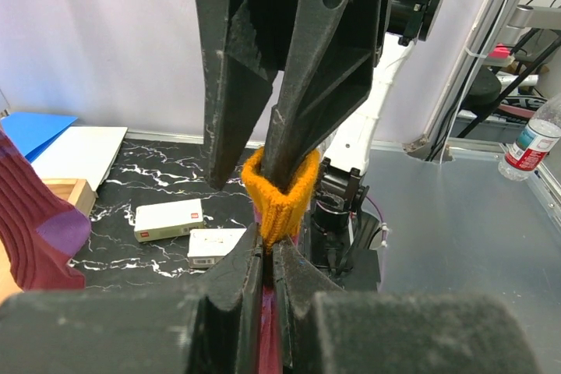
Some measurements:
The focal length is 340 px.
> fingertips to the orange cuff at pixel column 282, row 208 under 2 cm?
no
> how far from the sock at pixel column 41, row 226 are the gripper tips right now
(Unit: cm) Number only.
27.7
